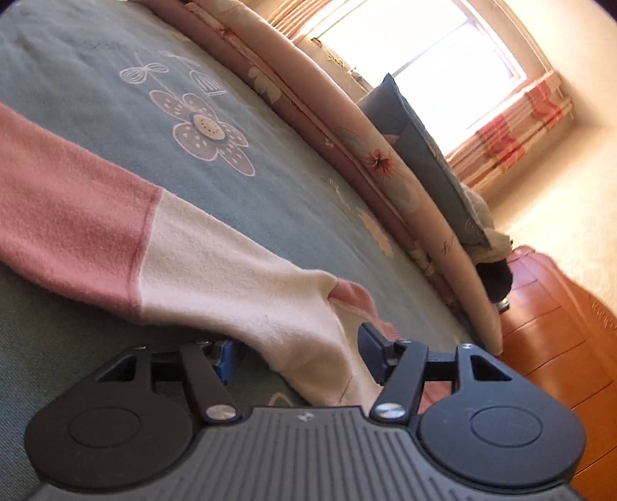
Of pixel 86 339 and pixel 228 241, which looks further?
pixel 228 241

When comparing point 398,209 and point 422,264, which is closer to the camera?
point 398,209

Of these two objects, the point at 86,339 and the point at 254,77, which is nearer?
the point at 86,339

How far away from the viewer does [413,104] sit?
2.057 metres

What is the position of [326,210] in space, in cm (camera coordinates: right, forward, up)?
(3.3, 46.2, 7.9)

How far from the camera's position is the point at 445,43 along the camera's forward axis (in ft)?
5.668

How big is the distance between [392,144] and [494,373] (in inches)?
36.65

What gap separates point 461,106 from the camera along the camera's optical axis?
1.959m

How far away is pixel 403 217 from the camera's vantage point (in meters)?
0.808

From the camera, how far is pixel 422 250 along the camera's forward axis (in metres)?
0.864

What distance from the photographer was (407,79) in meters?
1.970

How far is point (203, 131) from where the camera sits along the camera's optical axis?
30.6cm

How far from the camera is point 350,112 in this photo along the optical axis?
27.86 inches

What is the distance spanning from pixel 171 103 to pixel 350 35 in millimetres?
2391

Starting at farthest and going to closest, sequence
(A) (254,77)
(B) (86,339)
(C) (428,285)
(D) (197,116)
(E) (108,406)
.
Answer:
1. (C) (428,285)
2. (A) (254,77)
3. (D) (197,116)
4. (B) (86,339)
5. (E) (108,406)

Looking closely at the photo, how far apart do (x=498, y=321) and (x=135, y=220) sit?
1252mm

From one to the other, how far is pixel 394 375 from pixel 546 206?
7.735 feet

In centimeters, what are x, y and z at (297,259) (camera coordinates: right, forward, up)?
(-0.8, 28.7, 0.0)

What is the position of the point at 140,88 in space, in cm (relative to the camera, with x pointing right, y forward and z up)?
(-19.3, 25.0, 20.1)

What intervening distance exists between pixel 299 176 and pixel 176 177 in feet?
0.919

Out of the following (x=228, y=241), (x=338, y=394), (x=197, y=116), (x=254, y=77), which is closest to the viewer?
(x=338, y=394)

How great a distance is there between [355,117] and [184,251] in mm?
715

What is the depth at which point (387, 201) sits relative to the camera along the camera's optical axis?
0.799 meters
